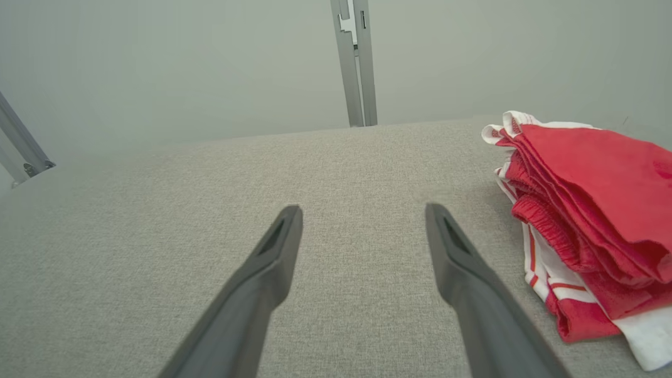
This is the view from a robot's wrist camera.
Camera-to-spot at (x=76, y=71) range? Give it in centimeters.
81.1 cm
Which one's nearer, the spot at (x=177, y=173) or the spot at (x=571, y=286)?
the spot at (x=571, y=286)
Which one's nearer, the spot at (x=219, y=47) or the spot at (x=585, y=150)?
the spot at (x=585, y=150)
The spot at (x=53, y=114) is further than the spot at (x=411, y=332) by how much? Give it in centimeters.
67.9 cm
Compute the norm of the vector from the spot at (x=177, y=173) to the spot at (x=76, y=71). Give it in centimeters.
64.6 cm
